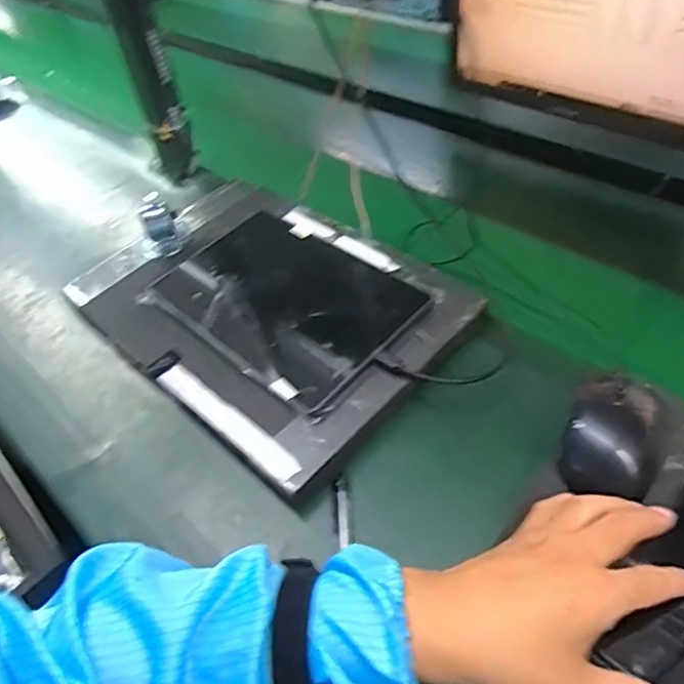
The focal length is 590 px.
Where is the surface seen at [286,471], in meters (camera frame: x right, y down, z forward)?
(-0.043, 0.100, 0.479)

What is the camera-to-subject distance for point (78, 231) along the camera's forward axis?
2.488 feet

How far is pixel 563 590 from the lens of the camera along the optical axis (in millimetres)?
325

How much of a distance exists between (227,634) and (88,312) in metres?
0.413

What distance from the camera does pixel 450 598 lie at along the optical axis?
1.066 ft

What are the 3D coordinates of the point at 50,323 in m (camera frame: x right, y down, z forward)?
(-0.313, -0.022, 0.648)

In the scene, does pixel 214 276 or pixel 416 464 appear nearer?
pixel 416 464

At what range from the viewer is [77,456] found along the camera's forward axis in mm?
528

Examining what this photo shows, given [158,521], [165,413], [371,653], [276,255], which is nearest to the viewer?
[371,653]

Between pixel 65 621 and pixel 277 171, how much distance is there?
78.7 centimetres

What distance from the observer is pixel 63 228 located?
2.507ft

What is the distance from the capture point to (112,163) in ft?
3.091

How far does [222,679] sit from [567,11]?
2.368ft

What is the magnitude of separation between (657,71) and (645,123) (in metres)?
0.068

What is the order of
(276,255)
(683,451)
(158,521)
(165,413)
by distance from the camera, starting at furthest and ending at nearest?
1. (276,255)
2. (165,413)
3. (158,521)
4. (683,451)

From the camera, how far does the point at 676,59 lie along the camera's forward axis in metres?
0.606

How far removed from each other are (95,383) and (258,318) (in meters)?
0.171

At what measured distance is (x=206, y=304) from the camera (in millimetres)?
592

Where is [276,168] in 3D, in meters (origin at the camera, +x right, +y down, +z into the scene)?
(-0.111, -0.294, 0.982)

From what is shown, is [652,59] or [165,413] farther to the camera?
[652,59]

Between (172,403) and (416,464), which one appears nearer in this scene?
(416,464)

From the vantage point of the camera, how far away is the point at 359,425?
1.628 feet

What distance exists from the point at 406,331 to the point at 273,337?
12.6cm
